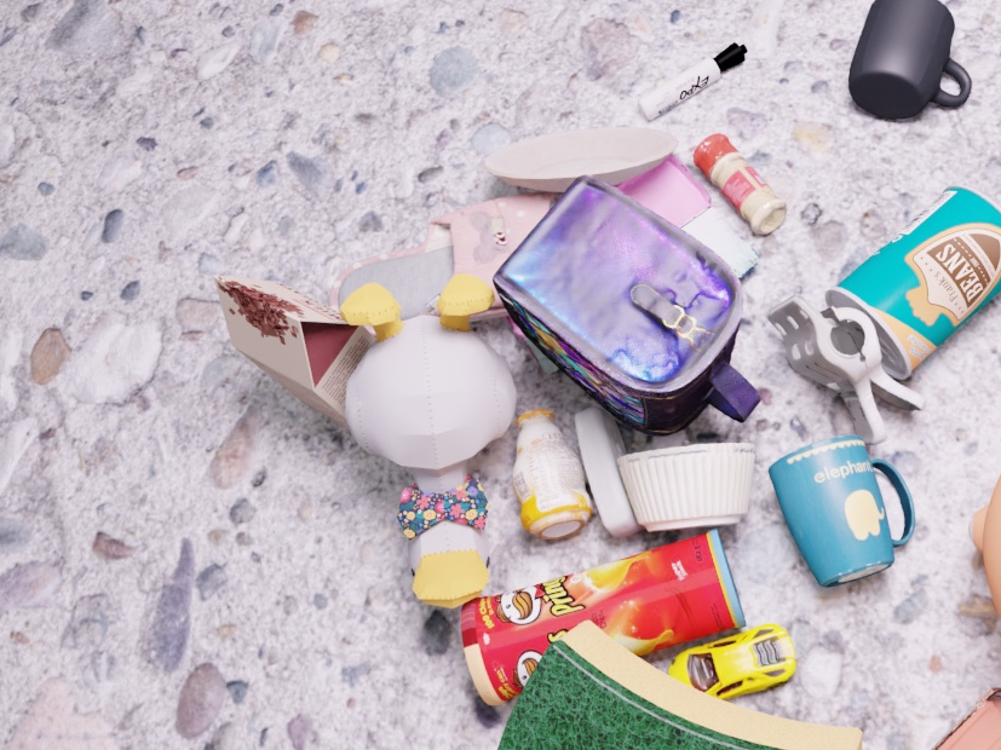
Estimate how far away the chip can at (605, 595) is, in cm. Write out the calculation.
Edges: (465, 658), (732, 579)
Physical span across the line of sight ≈ 22.4 cm
Span in the image = √((732 − 465)² + (658 − 579)²) = 278 px
Focal length ≈ 1110 px
Depth = focal length × physical span ÷ span in the image = 1110 × 22.4 ÷ 278 = 89.4 cm
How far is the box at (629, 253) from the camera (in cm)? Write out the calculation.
Edges: (534, 227), (727, 361)
Physical span across the line of sight ≈ 22.3 cm
Span in the image = √((727 − 534)² + (361 − 227)²) = 235 px
Depth = focal length × physical span ÷ span in the image = 1110 × 22.3 ÷ 235 = 105.3 cm
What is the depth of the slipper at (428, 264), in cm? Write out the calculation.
Edges: (330, 294), (553, 201)
Physical span across the line of sight ≈ 22.4 cm
Span in the image = √((553 − 330)² + (294 − 201)²) = 242 px
Depth = focal length × physical span ÷ span in the image = 1110 × 22.4 ÷ 242 = 102.7 cm
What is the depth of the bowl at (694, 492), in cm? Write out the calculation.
Edges: (620, 473), (754, 463)
Physical span across the line of sight ≈ 11.0 cm
Span in the image = √((754 − 620)² + (473 − 463)²) = 134 px
Depth = focal length × physical span ÷ span in the image = 1110 × 11.0 ÷ 134 = 91.1 cm
